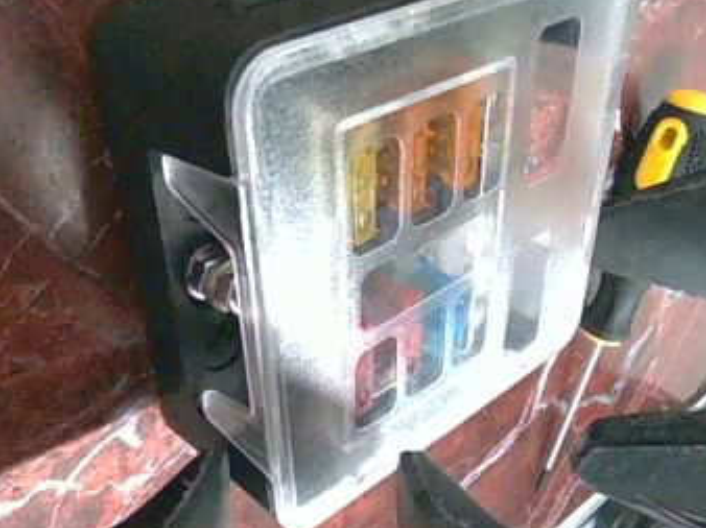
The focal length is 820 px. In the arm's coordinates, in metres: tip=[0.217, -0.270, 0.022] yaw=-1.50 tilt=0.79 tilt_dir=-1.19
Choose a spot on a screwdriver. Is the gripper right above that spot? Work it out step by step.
Screwdriver: pixel (677, 142)
Going straight down, the gripper lands at: (281, 457)
Error right in the picture ~ 0.162 m
Error up in the picture ~ 0.011 m
Picture right, in the arm's axes = (cos(yaw), sin(yaw)) = (cos(-1.50), sin(-1.50)) = (0.071, -0.997)
Picture up, in the arm's axes = (-sin(yaw), cos(yaw)) = (0.997, 0.071)
Move = error right * picture right + error up * picture up = 0.162 * (0.071, -0.997) + 0.011 * (0.997, 0.071) = (0.022, -0.161) m
New position = tip + move = (0.217, -0.270) + (0.022, -0.161) = (0.239, -0.431) m
Length of the move = sqrt(0.022**2 + (-0.161)**2) = 0.162 m
Lined up (within 0.02 m)? 0.162 >= 0.02, so no
